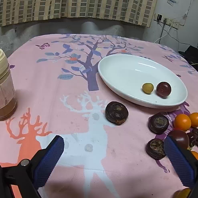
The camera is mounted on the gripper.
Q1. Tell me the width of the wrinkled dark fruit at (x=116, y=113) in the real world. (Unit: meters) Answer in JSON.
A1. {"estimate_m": 0.043}

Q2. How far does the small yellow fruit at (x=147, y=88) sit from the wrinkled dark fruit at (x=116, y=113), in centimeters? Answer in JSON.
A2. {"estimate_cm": 11.6}

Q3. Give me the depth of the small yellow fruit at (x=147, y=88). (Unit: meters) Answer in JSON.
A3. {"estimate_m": 0.285}

